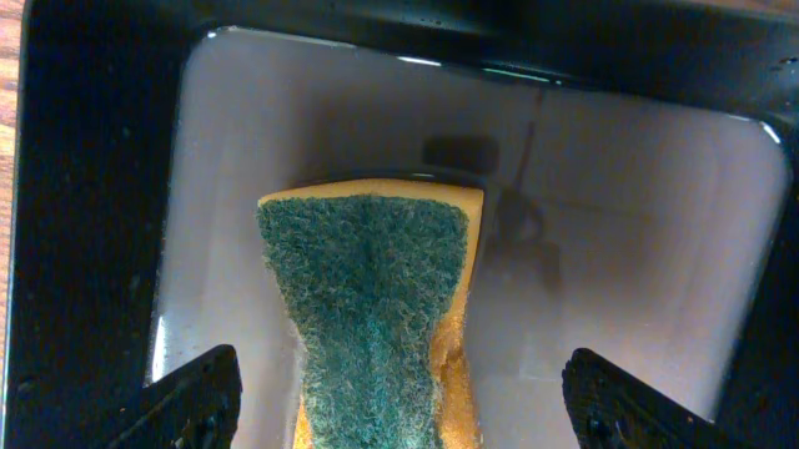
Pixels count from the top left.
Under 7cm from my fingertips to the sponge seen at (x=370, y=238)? Yes.
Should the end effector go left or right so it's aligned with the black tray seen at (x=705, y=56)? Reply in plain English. The side of the gripper that the black tray seen at (x=705, y=56) is on is the right.
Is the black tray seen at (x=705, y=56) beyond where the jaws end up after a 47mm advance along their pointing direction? No.
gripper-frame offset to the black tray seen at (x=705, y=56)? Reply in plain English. The fingertips will meet the black tray seen at (x=705, y=56) after a gripper-frame move of 6.6cm right, 6.7cm up and 2.4cm forward.
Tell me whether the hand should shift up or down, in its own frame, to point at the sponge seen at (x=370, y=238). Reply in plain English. In the gripper's frame, the vertical direction toward the sponge seen at (x=370, y=238) is up.
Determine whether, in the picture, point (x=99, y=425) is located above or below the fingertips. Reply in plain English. In the picture, point (x=99, y=425) is below the fingertips.
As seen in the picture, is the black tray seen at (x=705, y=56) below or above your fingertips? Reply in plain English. The black tray seen at (x=705, y=56) appears above the fingertips in the picture.
